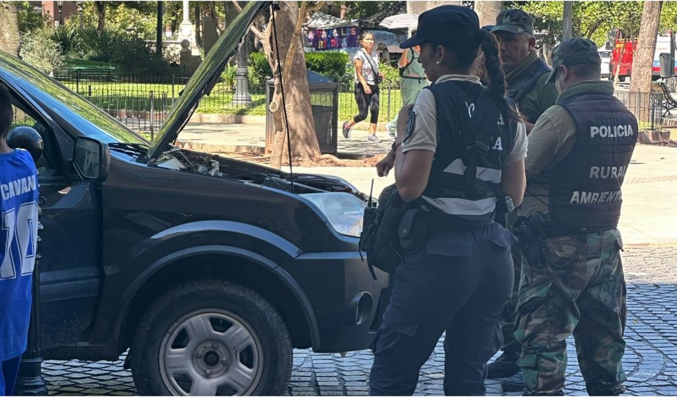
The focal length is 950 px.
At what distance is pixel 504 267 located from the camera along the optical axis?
11.7 ft

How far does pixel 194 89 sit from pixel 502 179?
1714mm

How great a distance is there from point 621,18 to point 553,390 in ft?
148

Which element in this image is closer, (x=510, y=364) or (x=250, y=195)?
(x=250, y=195)

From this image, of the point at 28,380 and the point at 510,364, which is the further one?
the point at 510,364

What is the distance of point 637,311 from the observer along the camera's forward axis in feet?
23.4

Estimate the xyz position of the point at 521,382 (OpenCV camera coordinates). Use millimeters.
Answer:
(1047, 1055, 5422)

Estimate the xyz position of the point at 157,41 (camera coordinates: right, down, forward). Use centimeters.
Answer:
(-751, -650, 3916)

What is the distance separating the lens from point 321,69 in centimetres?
2952

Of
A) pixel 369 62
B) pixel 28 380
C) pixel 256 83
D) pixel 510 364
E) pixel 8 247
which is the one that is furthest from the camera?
pixel 256 83

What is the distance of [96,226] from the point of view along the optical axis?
14.7 feet

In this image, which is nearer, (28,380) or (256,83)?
(28,380)

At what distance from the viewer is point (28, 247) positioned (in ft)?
11.5

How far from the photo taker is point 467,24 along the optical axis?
3471 millimetres

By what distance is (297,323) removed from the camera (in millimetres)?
4664

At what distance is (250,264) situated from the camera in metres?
4.57

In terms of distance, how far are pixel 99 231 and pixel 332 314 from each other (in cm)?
118

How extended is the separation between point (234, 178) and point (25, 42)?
2400cm

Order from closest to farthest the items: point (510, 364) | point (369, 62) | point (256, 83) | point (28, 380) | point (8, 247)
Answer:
point (8, 247) → point (28, 380) → point (510, 364) → point (369, 62) → point (256, 83)

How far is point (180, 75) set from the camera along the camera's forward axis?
110 ft

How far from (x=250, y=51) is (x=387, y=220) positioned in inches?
1444

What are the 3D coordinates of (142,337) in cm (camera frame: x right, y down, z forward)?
(-94, 66, 452)

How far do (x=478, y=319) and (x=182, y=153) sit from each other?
2429 mm
